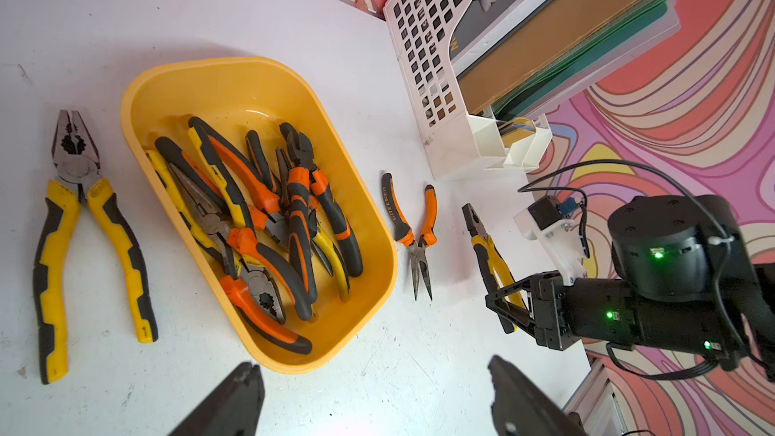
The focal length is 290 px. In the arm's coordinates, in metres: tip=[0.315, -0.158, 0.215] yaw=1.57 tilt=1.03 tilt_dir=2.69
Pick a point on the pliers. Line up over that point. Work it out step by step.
Pliers: pixel (79, 186)
Where the gripper would land: (231, 362)
Offset right in the picture ≈ -0.125 m
Offset up in the picture ≈ 0.110 m
Picture right, in the arm's axes = (cos(yaw), sin(yaw)) = (cos(1.57), sin(1.57)) = (0.001, 1.000)
Picture up, in the arm's axes = (-sin(yaw), cos(yaw)) = (-1.000, 0.001)
Move = offset right × picture right + offset up × picture up = -0.125 × (0.001, 1.000) + 0.110 × (-1.000, 0.001) = (-0.110, -0.125) m
New position = tip + move = (0.315, -0.158) + (-0.110, -0.125) = (0.205, -0.283) m
Distance to move = √((-0.110)² + (-0.125)²) = 0.167 m
Lined up before the move (within 0.02 m)? 0.167 ≥ 0.02, so no
